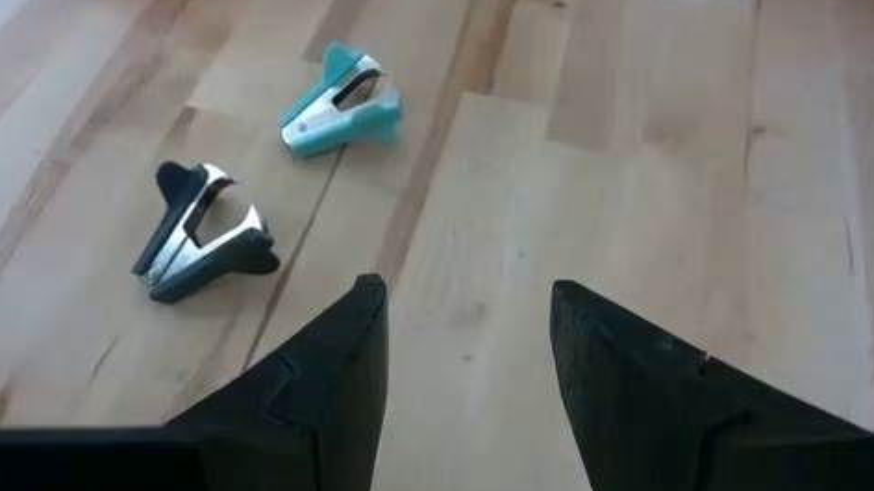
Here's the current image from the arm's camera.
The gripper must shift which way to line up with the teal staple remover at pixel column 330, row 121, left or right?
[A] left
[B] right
A
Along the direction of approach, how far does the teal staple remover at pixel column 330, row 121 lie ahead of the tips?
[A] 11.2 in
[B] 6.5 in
B
